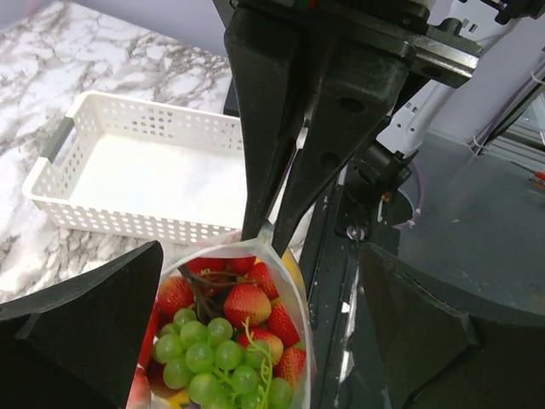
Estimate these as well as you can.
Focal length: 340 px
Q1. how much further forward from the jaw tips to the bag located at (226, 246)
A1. 1.9cm ahead.

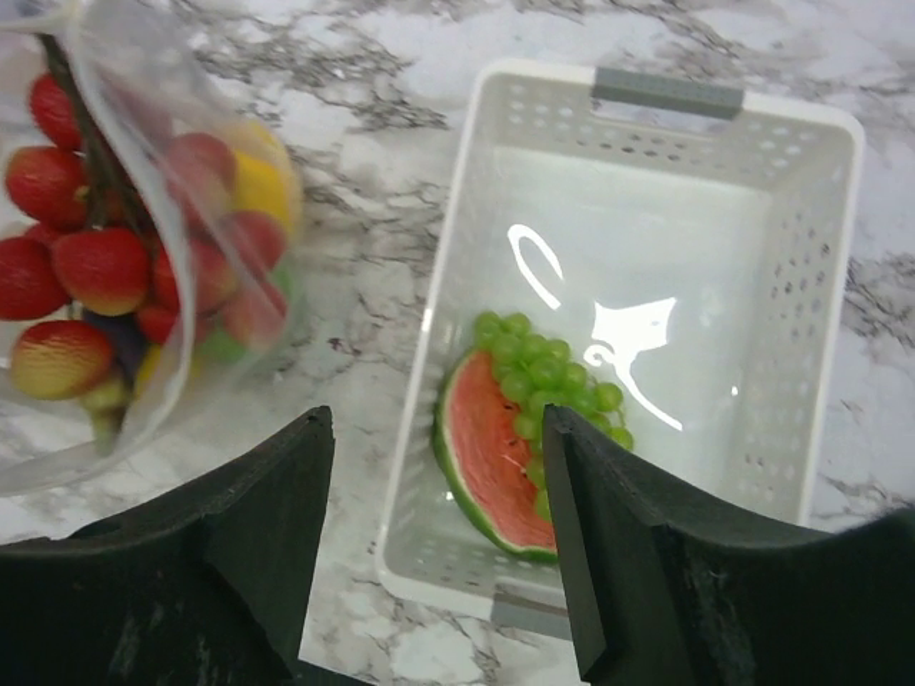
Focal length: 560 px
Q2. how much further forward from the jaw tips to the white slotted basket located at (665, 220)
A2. 22.4cm ahead.

